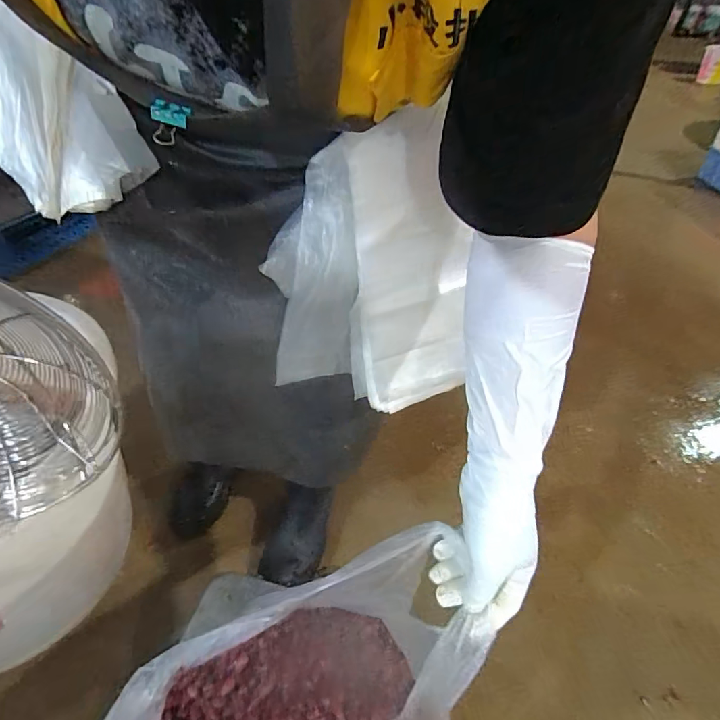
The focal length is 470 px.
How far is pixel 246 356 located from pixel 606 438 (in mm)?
930

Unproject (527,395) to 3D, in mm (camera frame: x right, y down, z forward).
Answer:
(119, 25, 333)

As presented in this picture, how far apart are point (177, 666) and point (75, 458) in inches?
10.14

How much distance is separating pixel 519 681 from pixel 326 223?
0.734 meters

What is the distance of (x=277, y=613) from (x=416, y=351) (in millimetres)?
317

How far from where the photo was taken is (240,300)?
0.535 metres

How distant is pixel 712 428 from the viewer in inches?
46.65

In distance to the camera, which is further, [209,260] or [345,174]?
[209,260]

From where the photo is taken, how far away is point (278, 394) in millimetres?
628

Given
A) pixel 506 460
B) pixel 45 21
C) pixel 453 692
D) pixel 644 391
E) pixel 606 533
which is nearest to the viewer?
pixel 45 21

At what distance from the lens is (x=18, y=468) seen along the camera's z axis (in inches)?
17.54

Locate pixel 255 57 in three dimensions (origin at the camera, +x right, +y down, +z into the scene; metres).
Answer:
(-0.052, -0.150, 0.232)

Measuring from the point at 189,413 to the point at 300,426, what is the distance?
0.160 metres

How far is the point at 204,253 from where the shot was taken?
0.504m

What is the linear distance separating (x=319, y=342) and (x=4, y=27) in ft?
1.230

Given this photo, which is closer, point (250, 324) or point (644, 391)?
point (250, 324)

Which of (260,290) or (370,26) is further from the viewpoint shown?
(260,290)

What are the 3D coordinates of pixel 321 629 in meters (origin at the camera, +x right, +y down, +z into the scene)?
(-0.044, 0.302, 0.524)

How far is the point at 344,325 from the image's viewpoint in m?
0.481

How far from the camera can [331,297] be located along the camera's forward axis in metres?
0.452

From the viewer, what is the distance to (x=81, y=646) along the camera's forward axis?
707mm

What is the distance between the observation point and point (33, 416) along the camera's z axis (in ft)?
1.425

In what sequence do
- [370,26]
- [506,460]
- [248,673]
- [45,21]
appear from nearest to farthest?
[370,26], [45,21], [506,460], [248,673]
